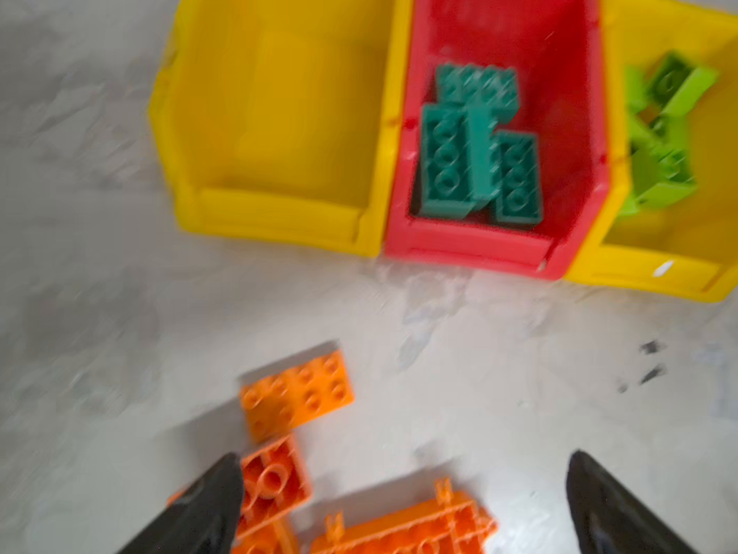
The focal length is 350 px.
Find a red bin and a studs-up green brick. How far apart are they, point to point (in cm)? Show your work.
Red bin: at (504, 15), depth ≈ 24.7 cm
Studs-up green brick: at (470, 85), depth ≈ 25.8 cm
Difference across the image ≈ 4.6 cm
Depth difference = 25.8 - 24.7 = 1.1 cm
Distance = √(difference across the image² + depth difference²) = √(4.6² + 1.1²) = 4.7 cm
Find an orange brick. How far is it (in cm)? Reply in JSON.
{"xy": [306, 391], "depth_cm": 21.6}
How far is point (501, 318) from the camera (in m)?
0.253
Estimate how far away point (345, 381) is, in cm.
22.1
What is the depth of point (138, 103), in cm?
24.9
